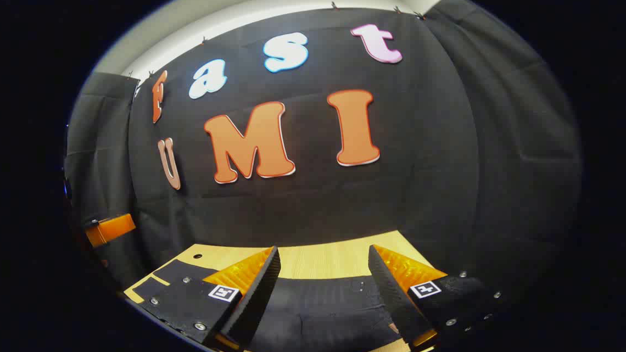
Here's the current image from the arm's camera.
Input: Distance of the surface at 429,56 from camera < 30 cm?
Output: no
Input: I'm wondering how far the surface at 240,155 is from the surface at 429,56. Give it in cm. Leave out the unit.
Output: 78.6
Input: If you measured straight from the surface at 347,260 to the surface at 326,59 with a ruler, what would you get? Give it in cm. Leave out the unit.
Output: 74.9
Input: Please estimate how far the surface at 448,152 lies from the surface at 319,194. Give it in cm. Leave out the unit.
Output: 51.5
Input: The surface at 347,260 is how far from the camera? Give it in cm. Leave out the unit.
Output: 52.4
